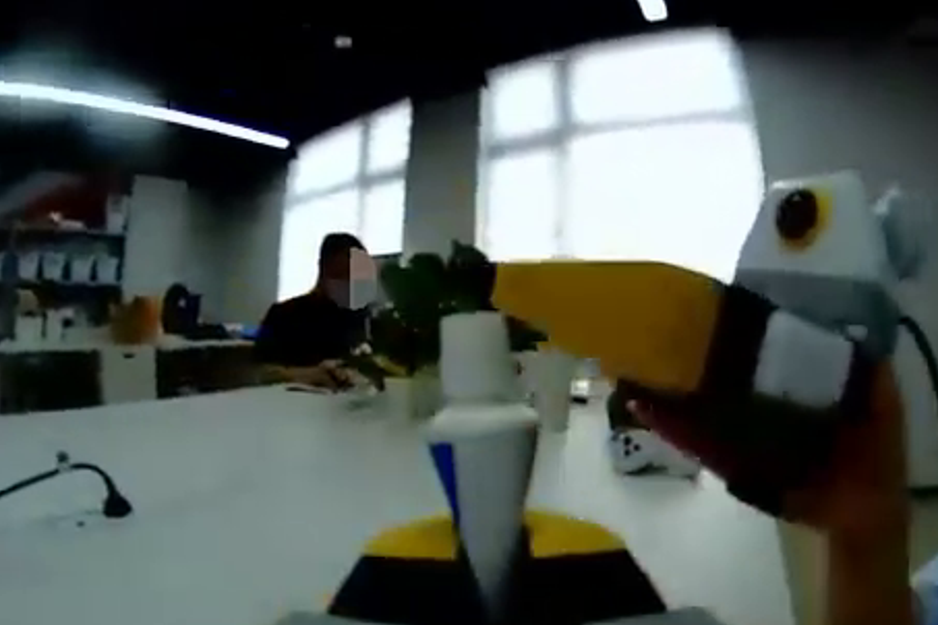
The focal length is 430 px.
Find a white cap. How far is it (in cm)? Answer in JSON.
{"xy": [477, 371], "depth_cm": 8.8}
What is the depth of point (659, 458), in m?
0.54
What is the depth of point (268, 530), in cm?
35.1
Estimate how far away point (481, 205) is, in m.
2.81
